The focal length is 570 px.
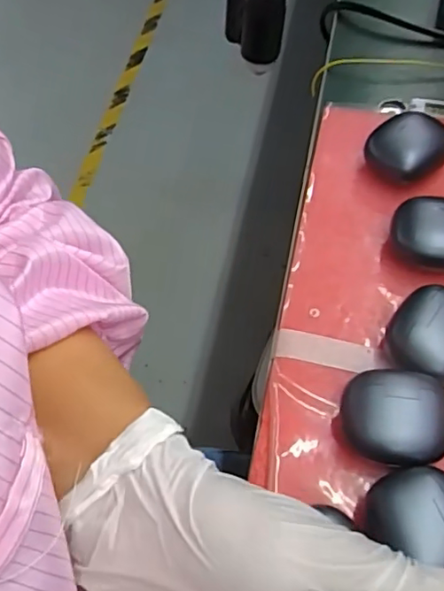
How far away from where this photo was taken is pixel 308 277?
371 mm

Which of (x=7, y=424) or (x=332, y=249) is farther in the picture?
(x=332, y=249)

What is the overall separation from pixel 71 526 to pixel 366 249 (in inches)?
10.47

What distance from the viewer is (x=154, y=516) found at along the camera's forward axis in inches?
6.74

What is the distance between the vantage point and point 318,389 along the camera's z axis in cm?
33.2

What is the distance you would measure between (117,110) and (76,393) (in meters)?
1.57

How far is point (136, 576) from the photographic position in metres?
0.17

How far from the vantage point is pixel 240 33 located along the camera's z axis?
0.53 metres

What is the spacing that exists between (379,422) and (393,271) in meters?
0.11

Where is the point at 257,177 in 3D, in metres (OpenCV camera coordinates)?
(0.084, -0.279, 1.391)

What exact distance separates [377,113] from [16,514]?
1.302 feet

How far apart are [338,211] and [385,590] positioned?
0.28 metres

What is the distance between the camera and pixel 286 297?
1.203ft

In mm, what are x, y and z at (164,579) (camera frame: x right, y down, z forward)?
(-17, 86, 167)

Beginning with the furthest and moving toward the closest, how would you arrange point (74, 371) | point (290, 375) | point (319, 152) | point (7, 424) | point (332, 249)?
point (319, 152) → point (332, 249) → point (290, 375) → point (74, 371) → point (7, 424)

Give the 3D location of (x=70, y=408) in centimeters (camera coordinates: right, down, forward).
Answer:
(-5.7, 4.2, 21.0)

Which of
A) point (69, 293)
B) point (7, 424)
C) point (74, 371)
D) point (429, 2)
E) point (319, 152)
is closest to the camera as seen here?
point (7, 424)

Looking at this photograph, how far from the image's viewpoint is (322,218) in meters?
0.40

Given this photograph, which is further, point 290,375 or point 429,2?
point 429,2

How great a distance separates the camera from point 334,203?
0.41 metres

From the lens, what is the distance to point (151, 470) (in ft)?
0.59

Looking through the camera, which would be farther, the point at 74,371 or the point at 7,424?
the point at 74,371
